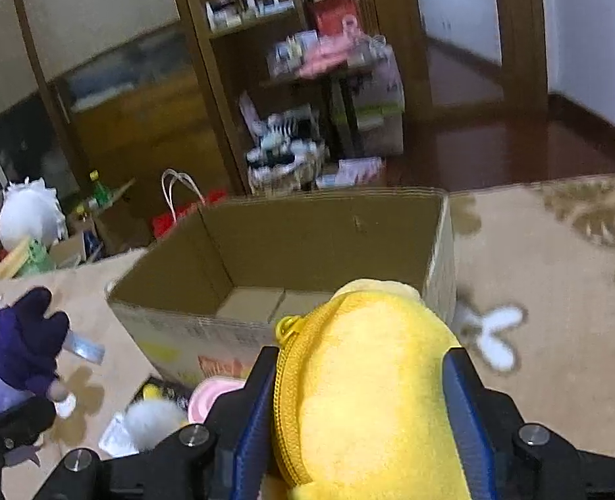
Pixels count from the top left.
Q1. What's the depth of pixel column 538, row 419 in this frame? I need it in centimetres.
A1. roughly 22.5 centimetres

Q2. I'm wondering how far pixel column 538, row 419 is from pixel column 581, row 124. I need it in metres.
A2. roughly 1.896 metres

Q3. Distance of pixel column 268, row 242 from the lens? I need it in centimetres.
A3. roughly 38.5 centimetres

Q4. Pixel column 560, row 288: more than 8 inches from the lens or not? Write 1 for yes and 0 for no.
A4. 1

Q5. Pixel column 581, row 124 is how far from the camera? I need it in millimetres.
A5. roughly 1555 millimetres

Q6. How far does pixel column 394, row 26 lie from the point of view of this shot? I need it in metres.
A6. roughly 1.656 metres

